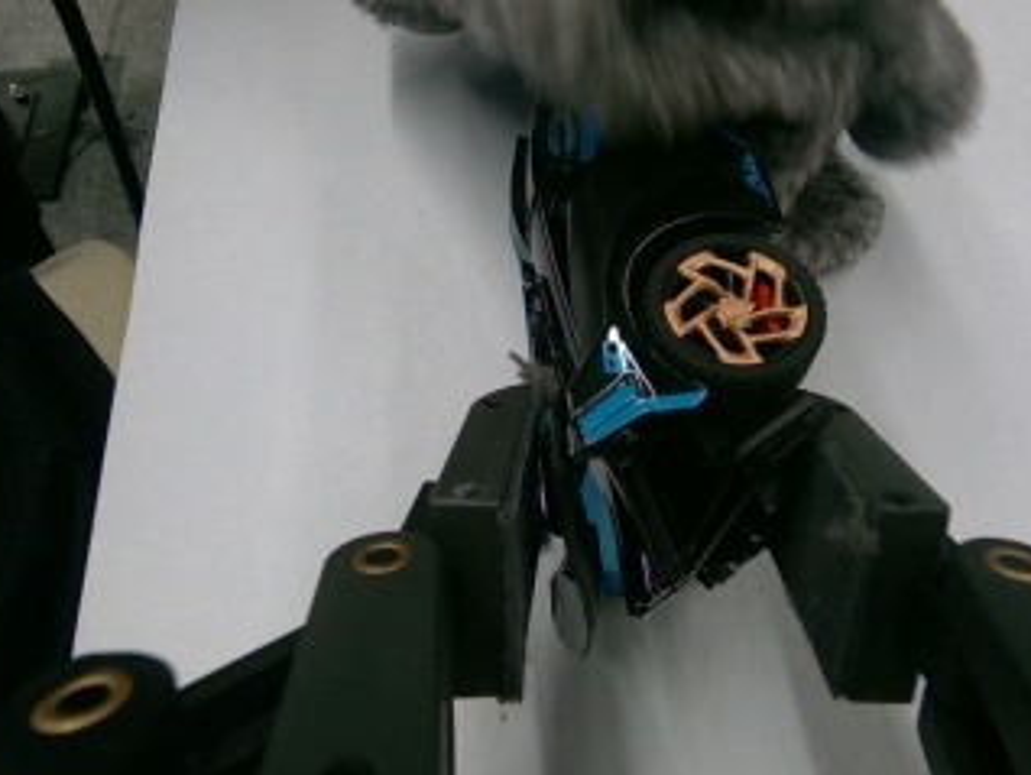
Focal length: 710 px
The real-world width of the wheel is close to 2 cm.
